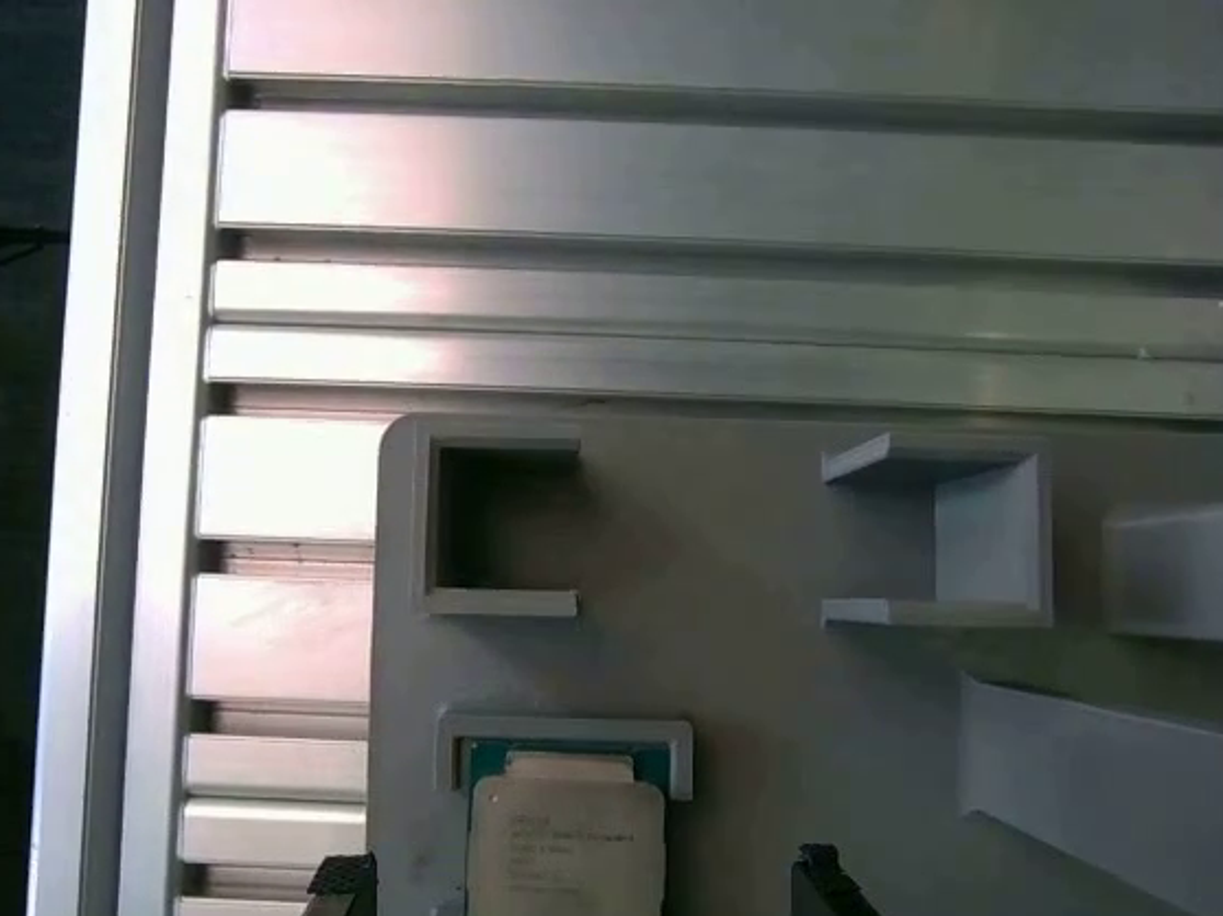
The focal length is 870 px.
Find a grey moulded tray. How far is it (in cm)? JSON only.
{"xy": [961, 502], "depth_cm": 19.7}
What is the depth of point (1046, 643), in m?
0.21
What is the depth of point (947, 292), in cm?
22.0
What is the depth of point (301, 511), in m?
0.22
